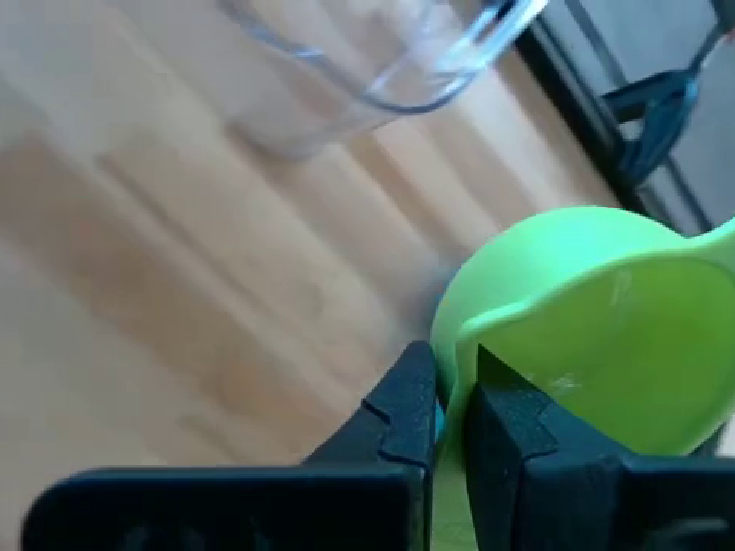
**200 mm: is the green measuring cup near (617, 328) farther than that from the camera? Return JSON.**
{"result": false}

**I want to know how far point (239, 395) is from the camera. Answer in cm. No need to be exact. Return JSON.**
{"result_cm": 23}

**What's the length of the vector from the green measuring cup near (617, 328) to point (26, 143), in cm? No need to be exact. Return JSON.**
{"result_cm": 22}

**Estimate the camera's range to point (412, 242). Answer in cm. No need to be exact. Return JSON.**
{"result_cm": 27}

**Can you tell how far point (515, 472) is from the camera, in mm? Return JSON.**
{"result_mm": 60}

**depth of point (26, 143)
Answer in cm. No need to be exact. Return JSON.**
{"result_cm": 20}

